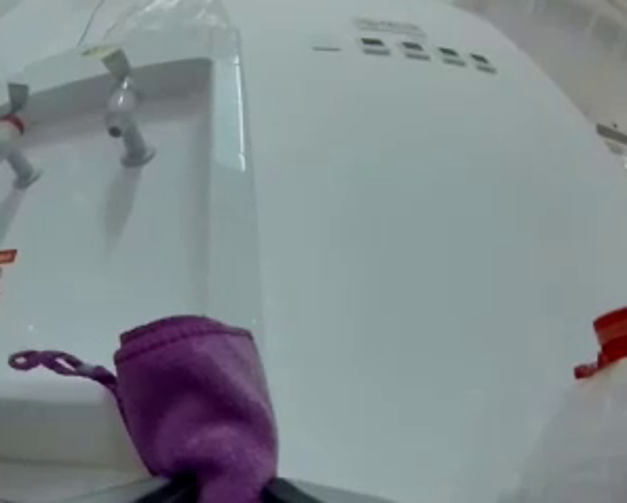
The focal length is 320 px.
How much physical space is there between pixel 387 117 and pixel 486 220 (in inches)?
12.80

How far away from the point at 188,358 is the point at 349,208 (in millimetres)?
494

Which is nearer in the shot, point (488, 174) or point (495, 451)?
point (495, 451)

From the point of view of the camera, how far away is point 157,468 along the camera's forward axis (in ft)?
0.260

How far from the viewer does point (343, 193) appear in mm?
580

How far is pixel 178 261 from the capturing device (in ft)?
0.602

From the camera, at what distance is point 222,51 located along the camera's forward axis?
283mm

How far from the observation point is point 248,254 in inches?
6.49

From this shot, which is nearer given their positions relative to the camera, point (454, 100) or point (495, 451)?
point (495, 451)

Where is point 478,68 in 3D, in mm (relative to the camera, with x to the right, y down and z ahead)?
(562, -613, 1013)

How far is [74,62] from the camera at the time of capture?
26.6 cm

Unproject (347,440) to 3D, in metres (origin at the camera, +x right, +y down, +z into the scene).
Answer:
(0.048, 0.216, 0.334)

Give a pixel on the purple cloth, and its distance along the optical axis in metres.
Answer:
(195, 392), 0.088 metres

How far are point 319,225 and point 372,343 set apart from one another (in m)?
0.210

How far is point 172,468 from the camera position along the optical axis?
0.256 ft

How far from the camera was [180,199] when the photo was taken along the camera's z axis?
8.40 inches

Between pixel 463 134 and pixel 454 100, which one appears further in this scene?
pixel 454 100

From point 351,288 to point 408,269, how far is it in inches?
4.16

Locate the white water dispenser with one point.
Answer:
(250, 157)
